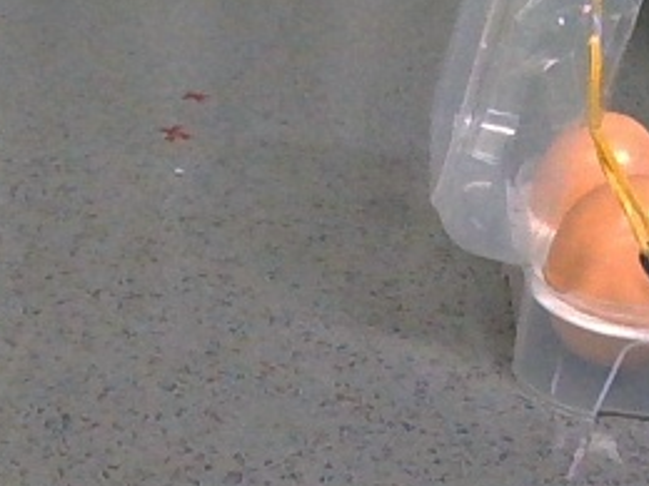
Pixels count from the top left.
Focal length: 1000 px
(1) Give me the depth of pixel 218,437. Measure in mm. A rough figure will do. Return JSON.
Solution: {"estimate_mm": 261}
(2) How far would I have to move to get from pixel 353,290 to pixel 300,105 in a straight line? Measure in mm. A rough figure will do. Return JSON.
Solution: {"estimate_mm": 173}
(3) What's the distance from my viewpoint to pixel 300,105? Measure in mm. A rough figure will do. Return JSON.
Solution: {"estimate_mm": 486}
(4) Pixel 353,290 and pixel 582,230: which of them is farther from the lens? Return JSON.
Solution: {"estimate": "pixel 353,290"}
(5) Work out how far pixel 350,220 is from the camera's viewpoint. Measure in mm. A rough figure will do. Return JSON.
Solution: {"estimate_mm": 381}
